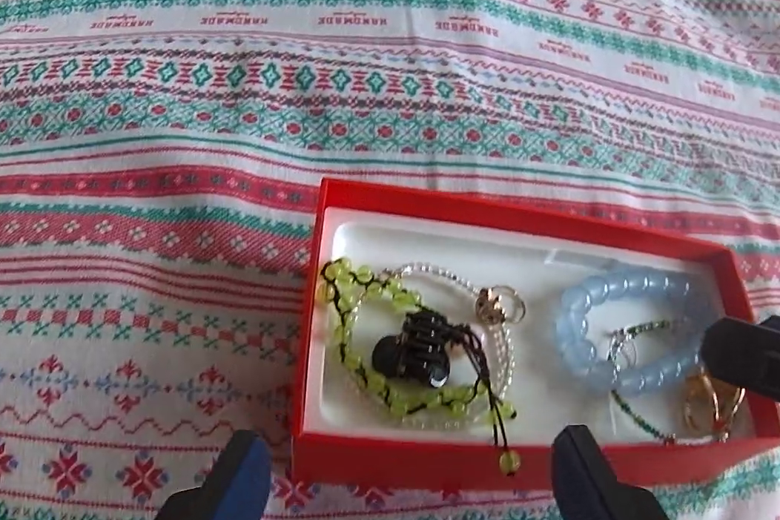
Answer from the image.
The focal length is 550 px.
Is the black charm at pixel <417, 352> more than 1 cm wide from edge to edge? Yes.
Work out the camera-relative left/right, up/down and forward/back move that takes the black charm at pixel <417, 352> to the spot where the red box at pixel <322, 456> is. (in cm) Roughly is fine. Left by 3 cm, down by 3 cm and back by 1 cm.
